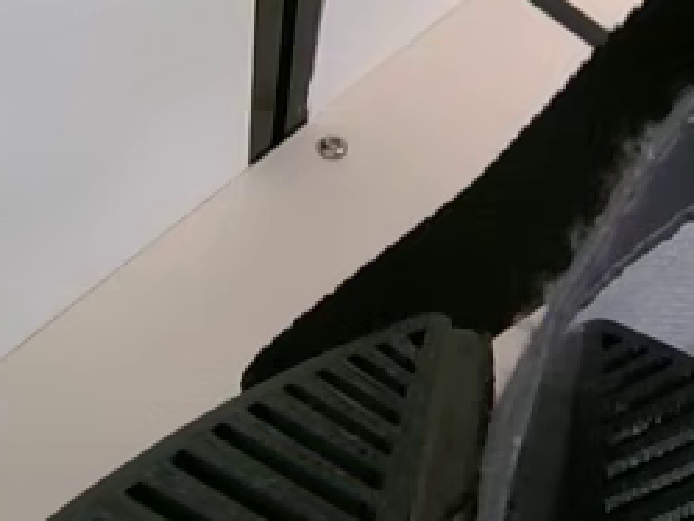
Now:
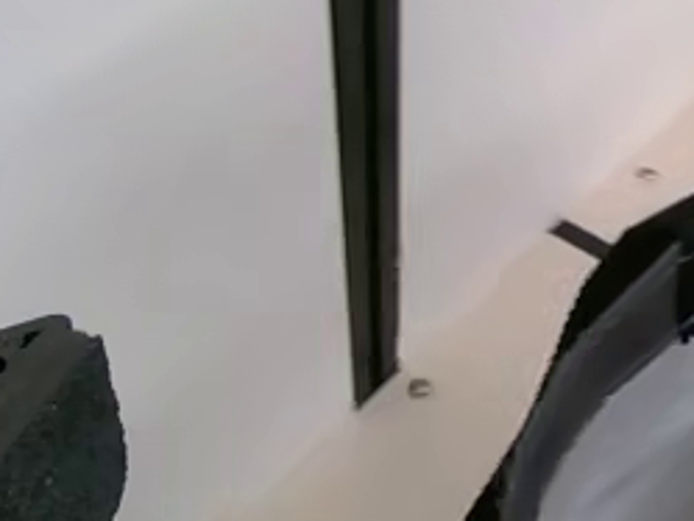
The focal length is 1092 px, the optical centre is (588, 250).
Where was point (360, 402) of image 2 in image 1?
[258, 156]
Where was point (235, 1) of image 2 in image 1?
out of view
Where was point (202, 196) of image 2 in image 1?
out of view
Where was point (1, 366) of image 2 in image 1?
on the gripper
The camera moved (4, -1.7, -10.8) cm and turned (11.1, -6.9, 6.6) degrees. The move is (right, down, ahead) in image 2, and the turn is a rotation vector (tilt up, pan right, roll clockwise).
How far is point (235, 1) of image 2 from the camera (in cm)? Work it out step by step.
In image 1: out of view, so can't triangulate
Depth ≈ 39.1 cm
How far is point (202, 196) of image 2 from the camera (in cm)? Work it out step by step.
In image 1: out of view, so can't triangulate
Depth ≈ 42.6 cm
